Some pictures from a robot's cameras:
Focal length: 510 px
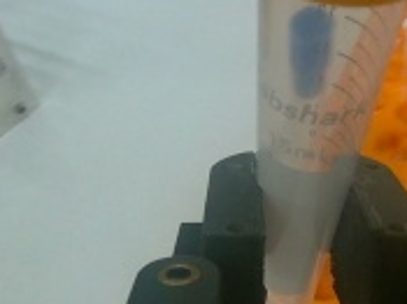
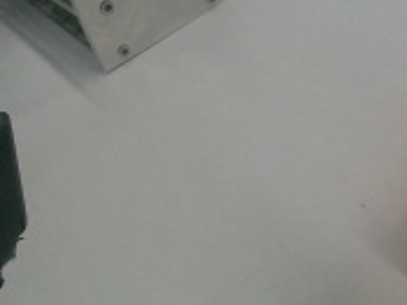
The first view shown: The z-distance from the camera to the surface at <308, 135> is 0.070 metres.
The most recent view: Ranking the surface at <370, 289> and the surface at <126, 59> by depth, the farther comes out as the surface at <126, 59>.
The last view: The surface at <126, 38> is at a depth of 0.308 metres.
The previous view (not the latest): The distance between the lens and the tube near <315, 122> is 0.068 metres.
